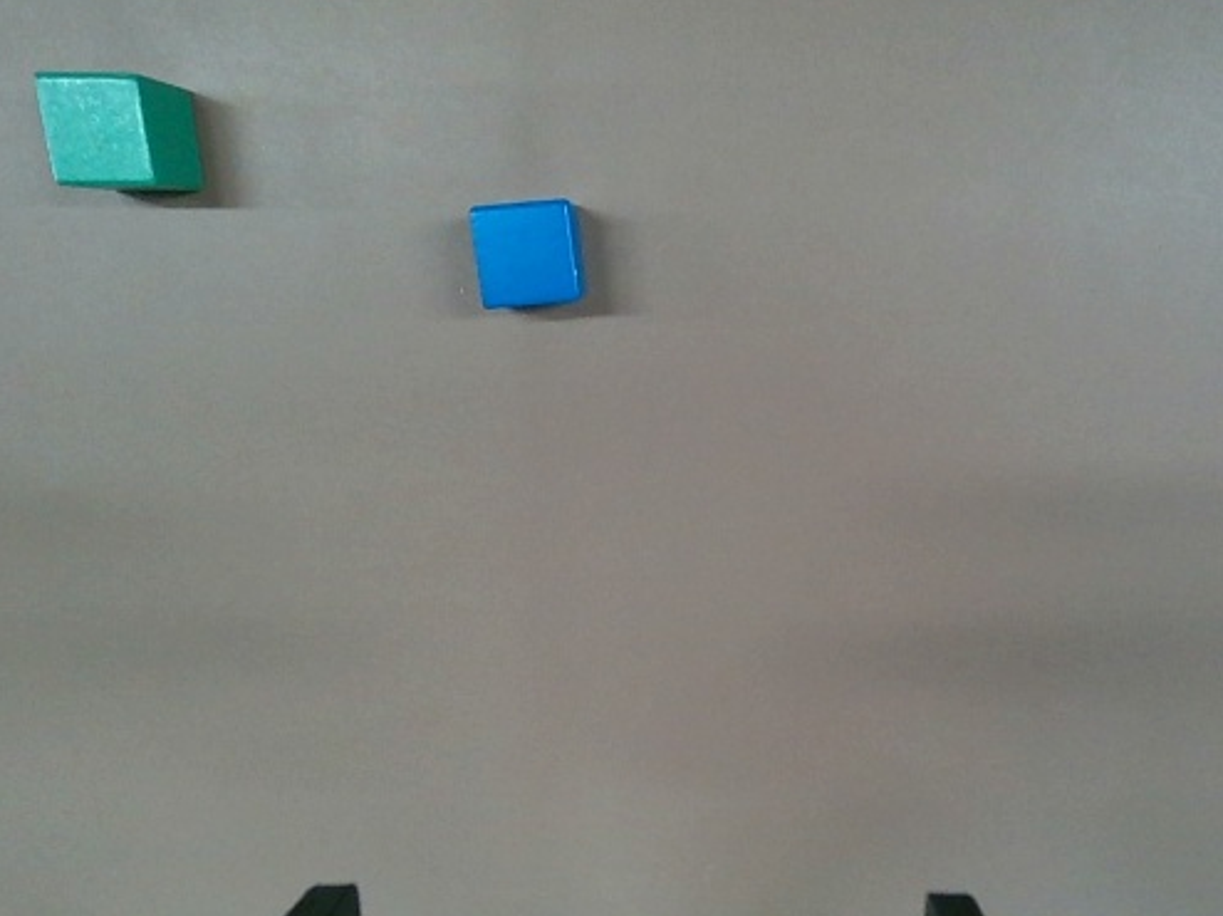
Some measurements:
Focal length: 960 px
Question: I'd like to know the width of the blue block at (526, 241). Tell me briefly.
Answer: Best guess: 5.1 centimetres.

